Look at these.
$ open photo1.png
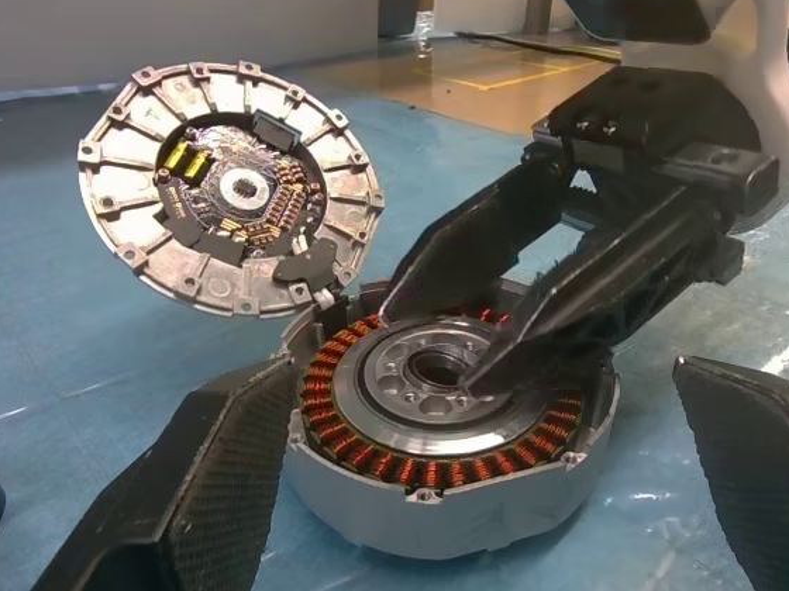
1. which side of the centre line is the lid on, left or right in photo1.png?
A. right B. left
B. left
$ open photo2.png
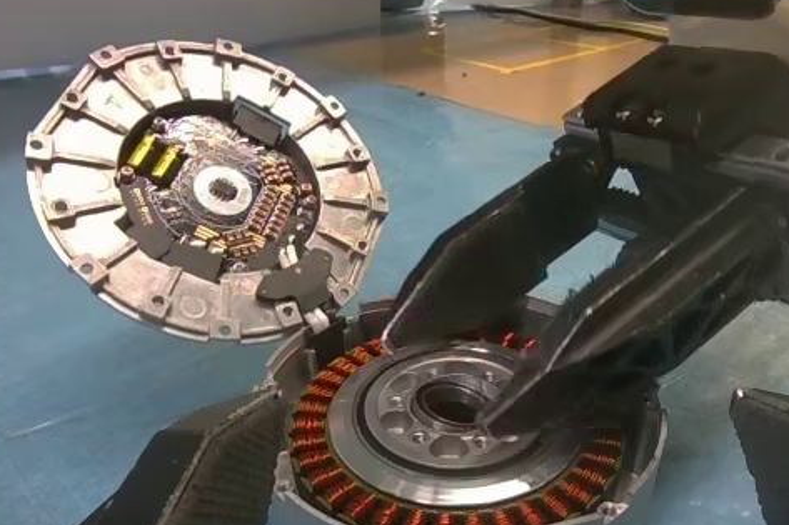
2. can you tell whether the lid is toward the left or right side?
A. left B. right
A. left
